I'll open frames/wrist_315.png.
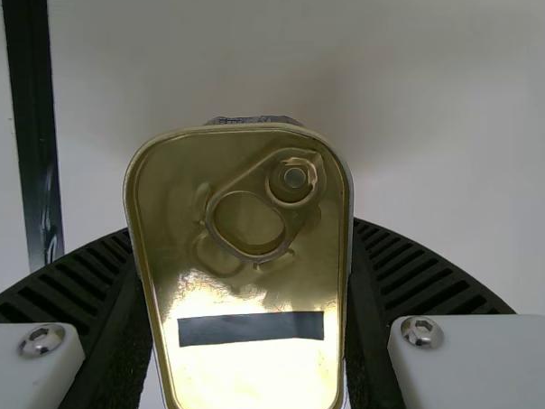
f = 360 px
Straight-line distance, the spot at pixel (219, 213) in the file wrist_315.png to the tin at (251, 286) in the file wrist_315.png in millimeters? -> 20 mm
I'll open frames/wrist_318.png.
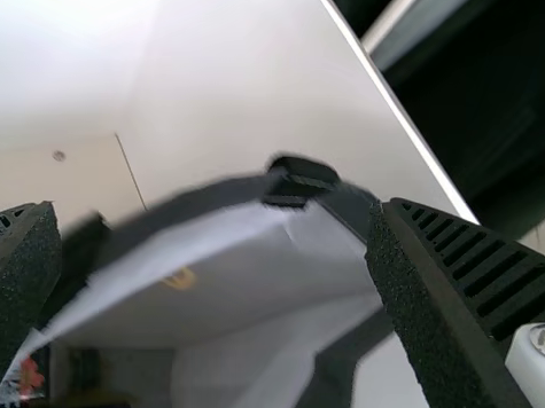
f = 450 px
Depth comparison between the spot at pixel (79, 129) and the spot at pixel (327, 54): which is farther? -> the spot at pixel (79, 129)
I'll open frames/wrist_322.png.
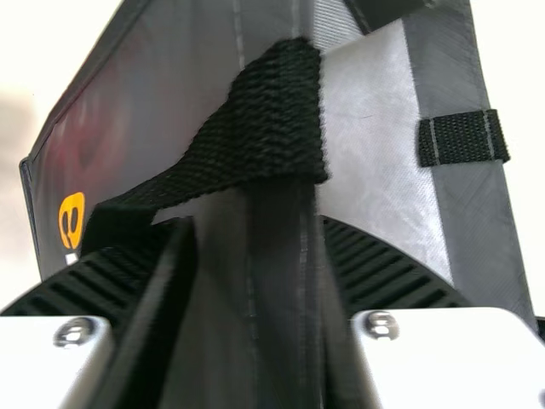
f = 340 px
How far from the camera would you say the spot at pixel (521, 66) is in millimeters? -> 430 mm
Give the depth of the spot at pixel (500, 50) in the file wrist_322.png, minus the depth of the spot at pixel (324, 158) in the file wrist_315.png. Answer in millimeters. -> 357 mm
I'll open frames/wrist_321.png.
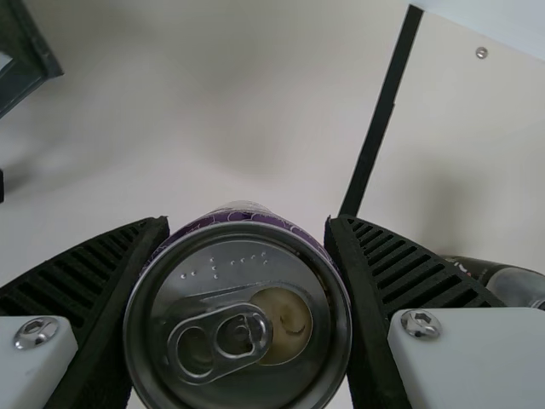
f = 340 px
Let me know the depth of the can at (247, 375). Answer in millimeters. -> 81 mm
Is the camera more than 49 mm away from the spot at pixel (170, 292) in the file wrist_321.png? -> yep
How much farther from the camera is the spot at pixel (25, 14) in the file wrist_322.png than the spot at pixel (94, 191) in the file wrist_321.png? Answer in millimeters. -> 53 mm
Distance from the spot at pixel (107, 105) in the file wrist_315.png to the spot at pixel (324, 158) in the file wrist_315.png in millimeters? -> 120 mm
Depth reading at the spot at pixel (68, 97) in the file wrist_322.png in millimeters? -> 222 mm
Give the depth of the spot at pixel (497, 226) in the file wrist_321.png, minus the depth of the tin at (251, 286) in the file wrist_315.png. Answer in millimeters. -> 283 mm
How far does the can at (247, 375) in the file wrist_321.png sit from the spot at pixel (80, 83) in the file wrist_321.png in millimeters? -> 359 mm
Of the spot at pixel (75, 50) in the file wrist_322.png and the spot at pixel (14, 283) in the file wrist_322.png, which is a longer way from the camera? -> the spot at pixel (75, 50) in the file wrist_322.png
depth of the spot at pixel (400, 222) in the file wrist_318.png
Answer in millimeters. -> 101 mm
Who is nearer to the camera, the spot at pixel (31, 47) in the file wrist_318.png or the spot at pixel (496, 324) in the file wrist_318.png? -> the spot at pixel (496, 324) in the file wrist_318.png
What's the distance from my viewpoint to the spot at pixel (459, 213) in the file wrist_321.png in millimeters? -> 369 mm
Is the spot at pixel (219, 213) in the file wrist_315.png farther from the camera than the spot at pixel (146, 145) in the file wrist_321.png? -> nope
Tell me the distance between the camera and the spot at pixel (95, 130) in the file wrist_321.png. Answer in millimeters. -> 337 mm
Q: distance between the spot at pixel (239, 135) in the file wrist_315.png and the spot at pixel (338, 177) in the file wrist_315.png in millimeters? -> 25 mm
